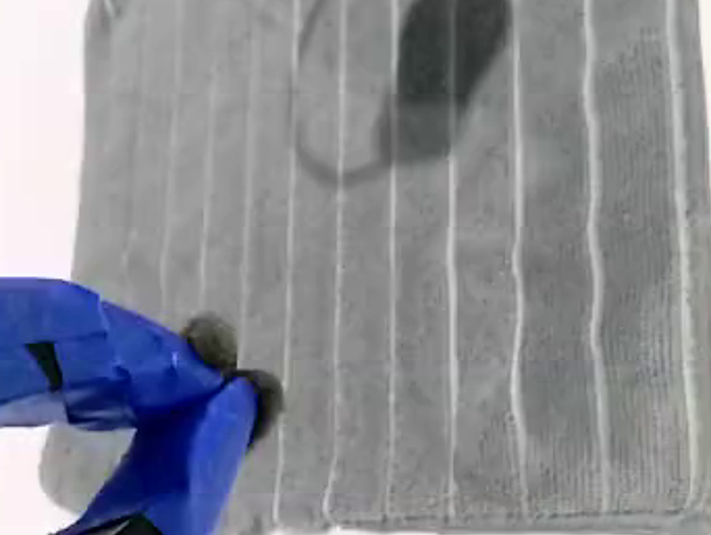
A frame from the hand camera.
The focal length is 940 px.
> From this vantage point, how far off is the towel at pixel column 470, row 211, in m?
0.310
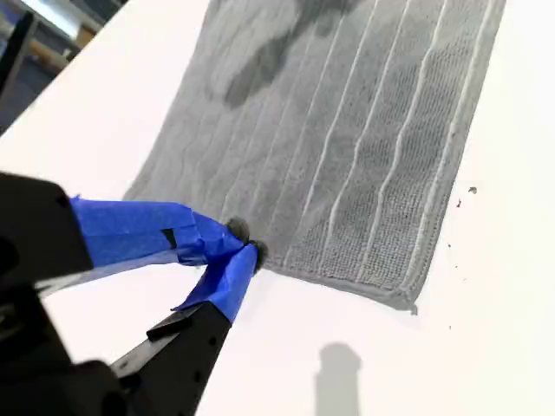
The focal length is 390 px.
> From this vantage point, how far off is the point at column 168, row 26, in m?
0.452
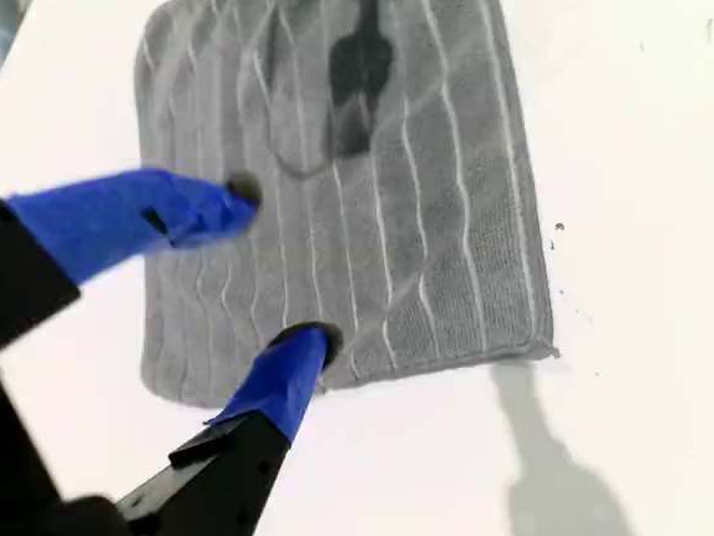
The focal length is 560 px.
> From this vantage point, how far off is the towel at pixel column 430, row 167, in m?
0.277
